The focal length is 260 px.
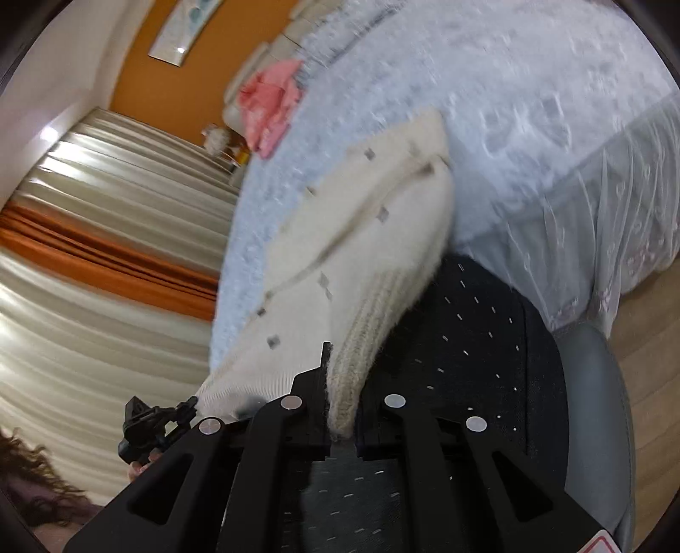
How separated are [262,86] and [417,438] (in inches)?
78.63

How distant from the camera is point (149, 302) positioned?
132.4cm

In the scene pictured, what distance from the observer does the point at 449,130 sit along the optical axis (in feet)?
1.120

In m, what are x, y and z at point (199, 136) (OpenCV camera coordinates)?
(-1.426, -1.501, 2.055)

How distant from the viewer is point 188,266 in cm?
160.4

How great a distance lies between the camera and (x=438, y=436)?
6.2 cm

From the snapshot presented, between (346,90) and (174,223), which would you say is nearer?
(346,90)

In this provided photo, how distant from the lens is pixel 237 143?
212.7cm

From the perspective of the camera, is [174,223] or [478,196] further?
[174,223]

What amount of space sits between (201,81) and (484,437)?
8.886 feet

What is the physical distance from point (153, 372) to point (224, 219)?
52.85 inches

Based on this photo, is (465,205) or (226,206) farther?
(226,206)

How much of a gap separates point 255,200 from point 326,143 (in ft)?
1.690

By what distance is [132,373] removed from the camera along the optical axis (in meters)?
1.091

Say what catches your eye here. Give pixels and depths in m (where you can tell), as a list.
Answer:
- sweater (361, 238)
- pink garment (267, 106): 1.352 m

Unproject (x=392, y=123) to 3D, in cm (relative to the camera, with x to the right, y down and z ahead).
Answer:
(10.6, -33.9, 47.0)

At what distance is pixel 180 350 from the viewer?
1360 millimetres

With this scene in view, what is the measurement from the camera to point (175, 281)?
4.805 feet
